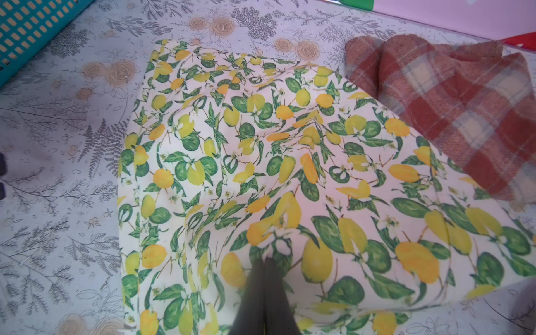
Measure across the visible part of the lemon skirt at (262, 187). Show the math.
Actual size ≈ 35.4 cm
Opposite edges: (119, 187), (480, 187)
Size in pixels = 480 - 119 = 361 px
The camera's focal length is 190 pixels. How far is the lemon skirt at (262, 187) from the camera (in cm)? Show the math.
Depth = focal length · actual size / size in pixels = 190 · 35.4 / 361 = 18.6 cm
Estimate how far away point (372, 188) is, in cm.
14.8
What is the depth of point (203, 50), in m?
0.286
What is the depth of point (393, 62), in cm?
25.8
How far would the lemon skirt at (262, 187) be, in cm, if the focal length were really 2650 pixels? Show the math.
Depth = focal length · actual size / size in pixels = 2650 · 35.4 / 361 = 259.9 cm
